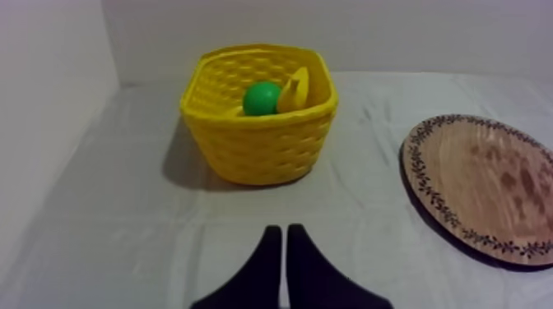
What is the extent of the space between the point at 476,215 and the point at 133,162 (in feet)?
1.650

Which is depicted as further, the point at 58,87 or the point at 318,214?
the point at 58,87

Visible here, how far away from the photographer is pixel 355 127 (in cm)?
51.3

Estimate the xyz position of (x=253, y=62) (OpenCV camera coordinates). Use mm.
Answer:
(-39, -161, 519)

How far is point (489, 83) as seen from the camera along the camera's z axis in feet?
2.103

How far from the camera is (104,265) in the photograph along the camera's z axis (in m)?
0.322

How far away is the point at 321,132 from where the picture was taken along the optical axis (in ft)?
1.247

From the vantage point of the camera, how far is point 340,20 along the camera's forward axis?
616 mm

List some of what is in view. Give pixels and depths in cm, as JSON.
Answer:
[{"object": "smooth curved banana", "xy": [295, 89], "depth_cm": 44.5}, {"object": "woven yellow basket", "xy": [259, 140], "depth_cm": 35.3}, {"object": "round green fruit", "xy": [263, 99], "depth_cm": 46.9}]

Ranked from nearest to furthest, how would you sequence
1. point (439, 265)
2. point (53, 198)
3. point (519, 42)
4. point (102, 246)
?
point (439, 265)
point (102, 246)
point (53, 198)
point (519, 42)

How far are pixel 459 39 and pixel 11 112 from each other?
893mm

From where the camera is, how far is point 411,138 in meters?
0.464

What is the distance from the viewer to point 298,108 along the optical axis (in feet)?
1.468

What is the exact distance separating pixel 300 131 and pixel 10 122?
402 millimetres

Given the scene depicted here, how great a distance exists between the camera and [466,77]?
663 millimetres

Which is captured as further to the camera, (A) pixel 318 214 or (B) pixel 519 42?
(B) pixel 519 42

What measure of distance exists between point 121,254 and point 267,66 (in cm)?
37.0

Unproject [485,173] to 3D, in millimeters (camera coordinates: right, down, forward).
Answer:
(314, 25, 405)
